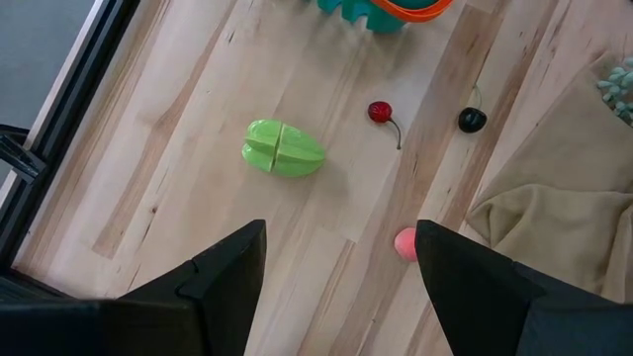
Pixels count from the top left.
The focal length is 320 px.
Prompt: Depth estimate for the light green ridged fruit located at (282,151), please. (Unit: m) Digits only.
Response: 0.290

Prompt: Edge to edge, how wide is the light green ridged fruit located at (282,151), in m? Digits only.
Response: 0.046

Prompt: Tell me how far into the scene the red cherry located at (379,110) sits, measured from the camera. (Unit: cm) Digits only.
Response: 31.6

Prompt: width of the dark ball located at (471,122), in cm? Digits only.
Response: 2.6

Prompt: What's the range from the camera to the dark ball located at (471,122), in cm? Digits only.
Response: 31.1

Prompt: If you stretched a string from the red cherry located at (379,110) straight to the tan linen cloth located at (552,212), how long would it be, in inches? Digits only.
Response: 7.7

